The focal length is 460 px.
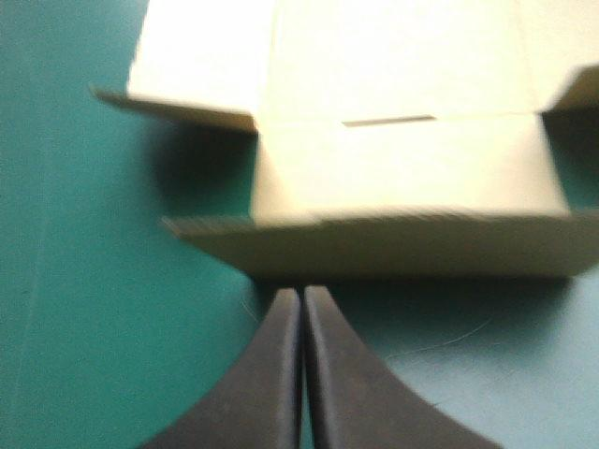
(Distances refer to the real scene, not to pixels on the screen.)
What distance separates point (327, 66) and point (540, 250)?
0.665ft

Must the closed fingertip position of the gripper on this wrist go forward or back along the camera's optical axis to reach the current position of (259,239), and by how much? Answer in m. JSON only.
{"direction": "forward", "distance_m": 0.081}

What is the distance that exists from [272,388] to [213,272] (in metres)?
0.21

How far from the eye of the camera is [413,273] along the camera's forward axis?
24.6cm

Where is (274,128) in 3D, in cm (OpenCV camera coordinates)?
(-1.5, -5.1, 32.3)

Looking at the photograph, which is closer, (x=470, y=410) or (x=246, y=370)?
(x=246, y=370)

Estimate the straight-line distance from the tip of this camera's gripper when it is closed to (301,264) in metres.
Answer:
0.12

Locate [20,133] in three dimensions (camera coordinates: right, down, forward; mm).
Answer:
(-223, -55, 378)

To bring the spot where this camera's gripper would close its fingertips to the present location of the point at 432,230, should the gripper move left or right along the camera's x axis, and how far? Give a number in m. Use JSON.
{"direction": "right", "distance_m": 0.052}

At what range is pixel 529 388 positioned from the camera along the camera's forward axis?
0.714 ft

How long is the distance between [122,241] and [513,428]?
24.4 centimetres

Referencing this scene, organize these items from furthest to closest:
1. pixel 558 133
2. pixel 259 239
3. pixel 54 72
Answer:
pixel 54 72
pixel 558 133
pixel 259 239

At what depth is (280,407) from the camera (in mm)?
68

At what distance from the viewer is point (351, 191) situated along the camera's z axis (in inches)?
11.27

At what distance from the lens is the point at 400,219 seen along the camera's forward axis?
0.556ft

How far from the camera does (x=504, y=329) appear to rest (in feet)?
0.76

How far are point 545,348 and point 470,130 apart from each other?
0.13 m

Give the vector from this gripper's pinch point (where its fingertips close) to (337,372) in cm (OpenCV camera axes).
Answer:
(0.5, -0.3, -4.2)

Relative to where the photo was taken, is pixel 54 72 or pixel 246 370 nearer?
pixel 246 370

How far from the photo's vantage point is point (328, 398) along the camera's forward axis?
70 millimetres

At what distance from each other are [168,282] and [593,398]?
0.747 ft

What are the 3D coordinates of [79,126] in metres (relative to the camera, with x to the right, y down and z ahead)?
(-0.171, -0.059, 0.368)

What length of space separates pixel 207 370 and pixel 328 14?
0.908 feet

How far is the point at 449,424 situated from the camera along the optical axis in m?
0.06

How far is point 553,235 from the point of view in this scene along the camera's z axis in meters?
0.18

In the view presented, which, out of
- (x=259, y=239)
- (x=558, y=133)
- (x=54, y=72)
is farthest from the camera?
(x=54, y=72)

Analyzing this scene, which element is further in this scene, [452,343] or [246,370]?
[452,343]
